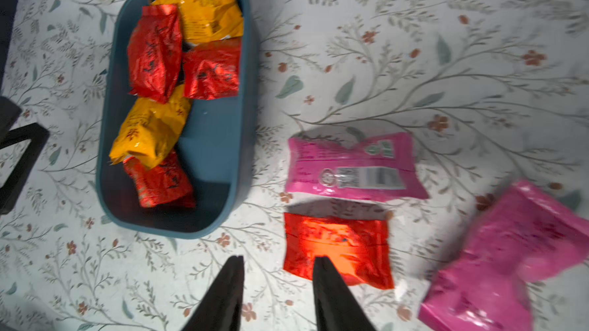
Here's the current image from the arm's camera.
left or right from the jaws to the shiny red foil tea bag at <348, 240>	right
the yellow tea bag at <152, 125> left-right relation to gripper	left
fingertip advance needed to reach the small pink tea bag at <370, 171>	8.3 cm
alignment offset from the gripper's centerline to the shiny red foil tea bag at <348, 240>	right 5.9 cm, down 7.4 cm
